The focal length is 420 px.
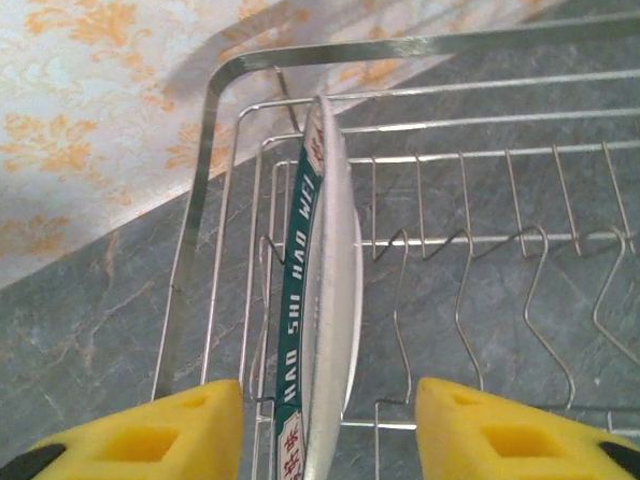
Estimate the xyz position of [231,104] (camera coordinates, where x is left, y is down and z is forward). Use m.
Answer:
(0.060, -0.092, 0.287)

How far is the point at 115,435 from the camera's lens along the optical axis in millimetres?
69

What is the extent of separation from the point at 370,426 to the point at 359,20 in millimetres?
259

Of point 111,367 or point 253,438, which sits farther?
point 111,367

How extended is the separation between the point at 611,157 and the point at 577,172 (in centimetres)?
2.7

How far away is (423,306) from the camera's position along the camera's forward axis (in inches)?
10.93

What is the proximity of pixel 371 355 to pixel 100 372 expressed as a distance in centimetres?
19.3

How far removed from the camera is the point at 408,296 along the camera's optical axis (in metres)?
0.282

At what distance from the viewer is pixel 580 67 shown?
1.043ft

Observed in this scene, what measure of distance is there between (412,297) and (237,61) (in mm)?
181

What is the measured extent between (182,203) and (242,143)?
0.069m

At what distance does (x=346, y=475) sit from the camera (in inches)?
9.93

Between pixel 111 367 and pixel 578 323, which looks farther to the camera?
pixel 111 367

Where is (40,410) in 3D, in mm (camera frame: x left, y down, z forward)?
(199, 121, 299)

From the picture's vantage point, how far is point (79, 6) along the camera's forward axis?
0.644 feet

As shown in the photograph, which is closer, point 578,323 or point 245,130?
point 578,323

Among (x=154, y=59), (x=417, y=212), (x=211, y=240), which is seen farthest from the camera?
(x=211, y=240)

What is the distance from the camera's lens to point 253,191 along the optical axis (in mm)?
331

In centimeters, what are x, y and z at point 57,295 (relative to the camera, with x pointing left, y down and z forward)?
(20.4, 4.3, 32.9)

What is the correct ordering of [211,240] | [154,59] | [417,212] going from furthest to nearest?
[211,240] > [417,212] > [154,59]

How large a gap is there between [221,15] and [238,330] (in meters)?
0.197

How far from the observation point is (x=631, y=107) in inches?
11.79

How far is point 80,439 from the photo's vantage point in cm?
6.6
